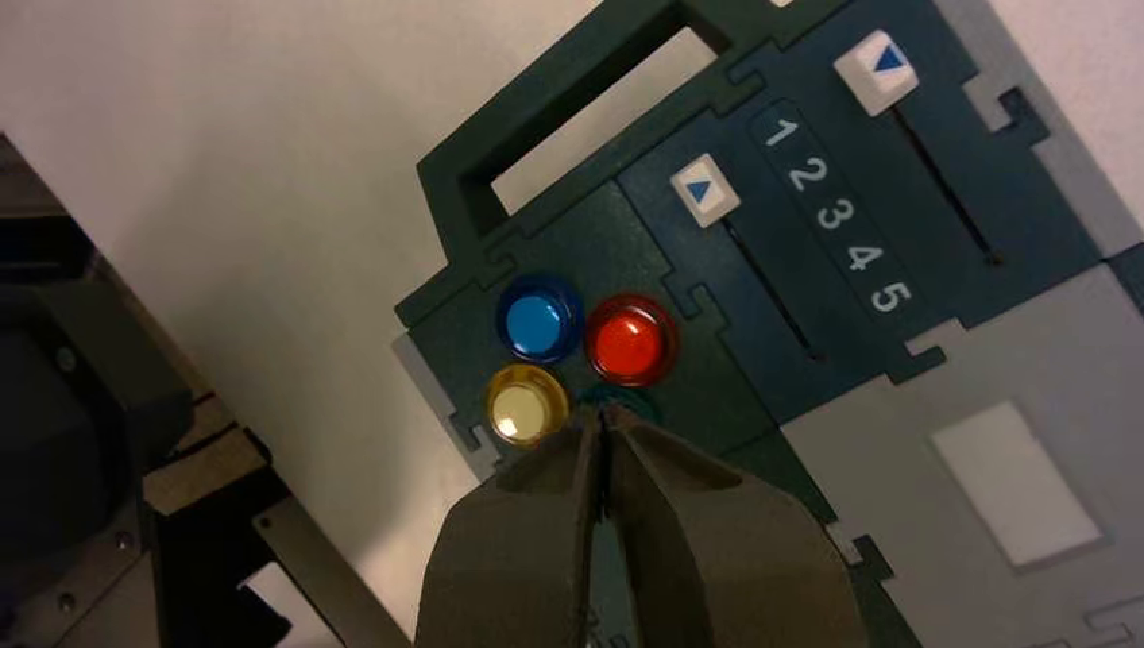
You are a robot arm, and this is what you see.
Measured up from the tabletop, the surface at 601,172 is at 3 inches.
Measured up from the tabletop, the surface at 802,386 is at 3 inches.
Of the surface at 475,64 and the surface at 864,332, the surface at 475,64 is lower.
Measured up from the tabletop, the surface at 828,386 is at 3 inches.
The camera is 11 inches above the tabletop.
